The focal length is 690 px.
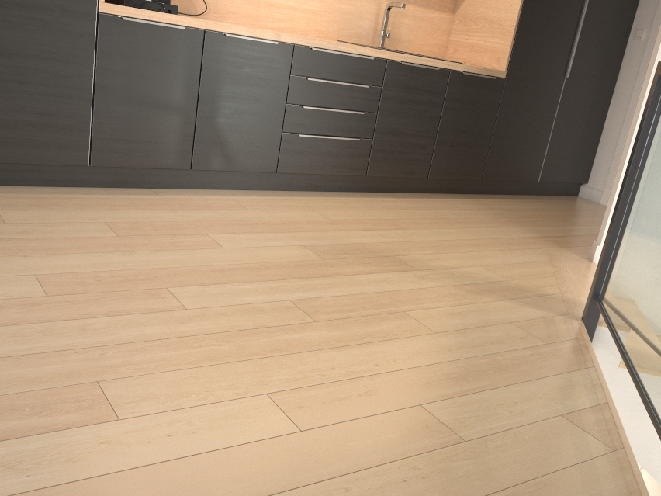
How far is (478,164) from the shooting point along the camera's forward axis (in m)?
4.66

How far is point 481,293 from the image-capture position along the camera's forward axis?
9.21 ft

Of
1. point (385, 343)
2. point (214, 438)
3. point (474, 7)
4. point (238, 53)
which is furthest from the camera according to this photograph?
point (474, 7)

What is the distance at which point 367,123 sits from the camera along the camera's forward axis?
13.3 ft

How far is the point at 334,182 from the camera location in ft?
13.5

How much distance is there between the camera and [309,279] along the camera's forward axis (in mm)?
2637

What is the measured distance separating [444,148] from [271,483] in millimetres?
3335

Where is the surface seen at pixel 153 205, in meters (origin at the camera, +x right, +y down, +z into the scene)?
(-0.83, -0.20, 3.24)

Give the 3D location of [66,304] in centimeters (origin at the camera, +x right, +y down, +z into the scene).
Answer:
(-79, 17, 209)

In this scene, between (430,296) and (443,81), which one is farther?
(443,81)

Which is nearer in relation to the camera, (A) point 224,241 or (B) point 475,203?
(A) point 224,241

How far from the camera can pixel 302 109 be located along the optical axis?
378cm

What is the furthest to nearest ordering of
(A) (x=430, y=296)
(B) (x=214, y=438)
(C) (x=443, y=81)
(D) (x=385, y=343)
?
(C) (x=443, y=81), (A) (x=430, y=296), (D) (x=385, y=343), (B) (x=214, y=438)

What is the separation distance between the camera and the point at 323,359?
2008 millimetres

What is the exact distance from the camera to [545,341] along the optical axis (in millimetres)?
2415

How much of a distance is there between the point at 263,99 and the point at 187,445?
2446 mm

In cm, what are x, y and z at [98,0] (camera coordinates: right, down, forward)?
(-101, -108, 306)

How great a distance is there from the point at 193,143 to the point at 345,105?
0.92 meters

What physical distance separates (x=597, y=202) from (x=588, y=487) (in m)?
4.11

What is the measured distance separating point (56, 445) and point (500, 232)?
114 inches

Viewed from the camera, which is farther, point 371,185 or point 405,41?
point 405,41

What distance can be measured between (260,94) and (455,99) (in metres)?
1.38

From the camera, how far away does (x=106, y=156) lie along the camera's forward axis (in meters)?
3.30
